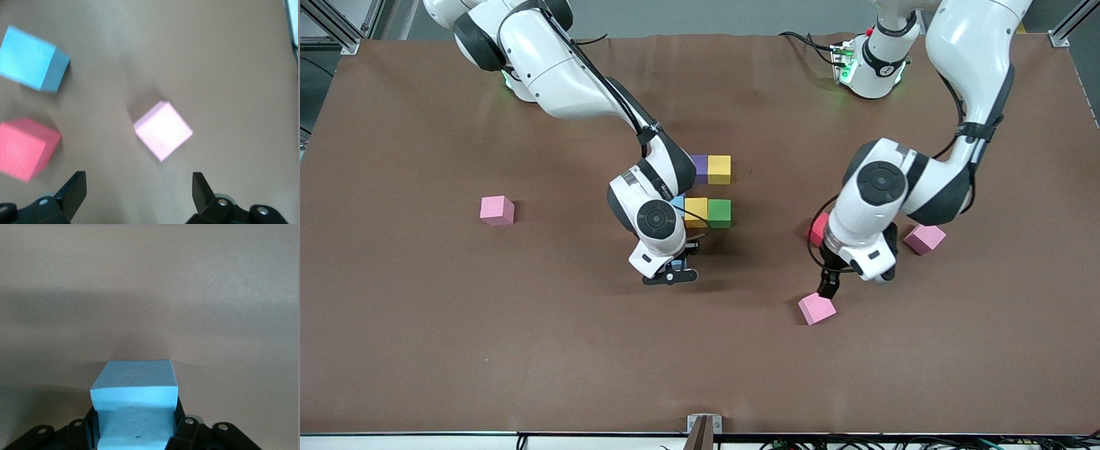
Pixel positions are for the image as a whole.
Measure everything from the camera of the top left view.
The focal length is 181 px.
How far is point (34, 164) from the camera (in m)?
0.246
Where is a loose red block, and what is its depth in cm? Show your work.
Location: (26, 147)
Opposite edges: (11, 175), (34, 120)
Apparent span = sqrt((34 - 11)^2 + (175 - 120)^2) = 60 px
True span: about 8.3 cm
Distance = focal length * true span / apparent span = 181 * 8.3 / 60 = 25.0 cm
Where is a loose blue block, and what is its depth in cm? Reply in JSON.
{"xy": [32, 65], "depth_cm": 23.2}
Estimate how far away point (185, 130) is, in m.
0.266
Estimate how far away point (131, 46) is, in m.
0.303
